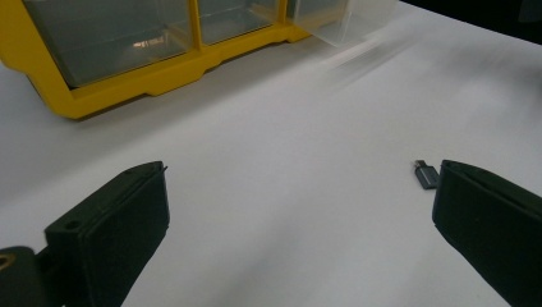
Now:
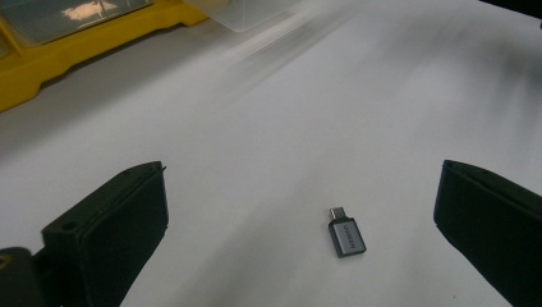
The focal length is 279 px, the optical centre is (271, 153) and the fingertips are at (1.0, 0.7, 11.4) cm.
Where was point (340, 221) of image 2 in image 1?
[424, 167]
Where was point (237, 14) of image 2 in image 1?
[338, 32]
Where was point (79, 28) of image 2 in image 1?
[231, 36]
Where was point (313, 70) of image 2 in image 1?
[388, 78]
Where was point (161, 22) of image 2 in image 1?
[275, 37]
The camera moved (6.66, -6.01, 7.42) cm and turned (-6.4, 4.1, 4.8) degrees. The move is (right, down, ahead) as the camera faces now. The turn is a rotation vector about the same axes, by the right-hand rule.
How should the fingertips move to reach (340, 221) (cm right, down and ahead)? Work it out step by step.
Same point in image 1: (424, 167)
Lens distortion: small
Without the rotation = (424, 167) rotated by (6.4, -4.1, -4.8) degrees = (399, 124)
Parallax in y = 124 - 221 = -97 px
Pixels from centre = 124 - 153 = -29 px
Depth = (focal length · move down - pixels from centre · move ahead) / parallax = (279 · (-6.01) - (-29) · 7.42) / (-97) = (-1676.79 - (-215.18)) / (-97) = -1461.61 / (-97) = 15.1 cm
Right of the camera = (x - centre x) · depth / focal length = (340 - 271) · 15.1 / 279 = 3.7 cm
Down from the camera = (y - centre y) · depth / focal length = (221 - 153) · 15.1 / 279 = 3.7 cm
Offset = (right, down, depth) - fingertips = (3.7, 3.7, 15.1) - (1.0, 0.7, 11.4) = (2.7, 3.0, 3.7) cm
Would the fingertips close on that exact spot? no
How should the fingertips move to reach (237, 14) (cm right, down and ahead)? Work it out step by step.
Same point in image 1: (338, 32)
Lens distortion: small
Without the rotation = (338, 32) rotated by (6.4, -4.1, -4.8) degrees = (308, -10)
Parallax in x = 308 - 237 = 71 px
Pixels from centre = 308 - 271 = 37 px
Depth = (focal length · move right - pixels from centre · move ahead) / parallax = (279 · 6.66 - 37 · 7.42) / 71 = (1858.14 - 274.54) / 71 = 1583.6 / 71 = 22.3 cm
Right of the camera = (x - centre x) · depth / focal length = (237 - 271) · 22.3 / 279 = -2.7 cm
Down from the camera = (y - centre y) · depth / focal length = (14 - 153) · 22.3 / 279 = -11.1 cm
Offset = (right, down, depth) - fingertips = (-2.7, -11.1, 22.3) - (1.0, 0.7, 11.4) = (-3.7, -11.8, 10.9) cm
Would the fingertips close on that exact spot? no
